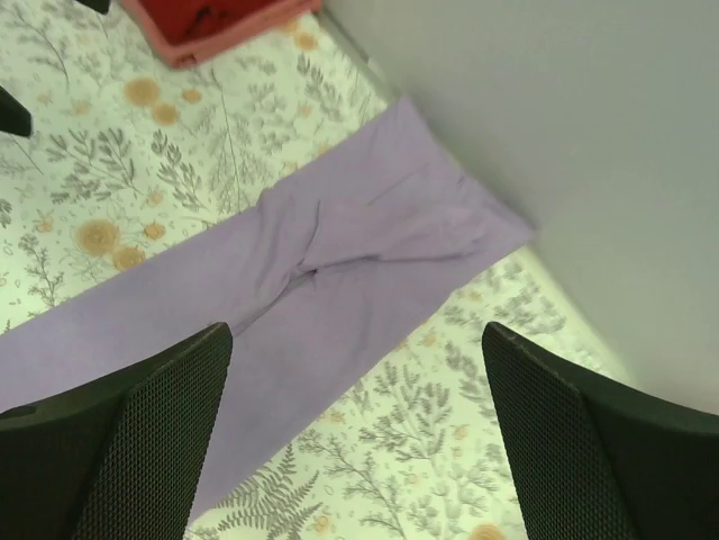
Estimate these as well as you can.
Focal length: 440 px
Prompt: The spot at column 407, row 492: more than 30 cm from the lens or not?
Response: yes

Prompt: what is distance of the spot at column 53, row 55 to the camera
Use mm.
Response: ~500 mm

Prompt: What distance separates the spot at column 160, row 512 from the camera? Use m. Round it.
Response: ~0.10 m

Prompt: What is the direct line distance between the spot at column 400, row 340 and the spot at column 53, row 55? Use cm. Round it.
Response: ~51 cm

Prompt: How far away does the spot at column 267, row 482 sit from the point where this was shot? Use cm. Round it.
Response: ~41 cm

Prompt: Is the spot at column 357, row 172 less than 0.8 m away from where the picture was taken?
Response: yes

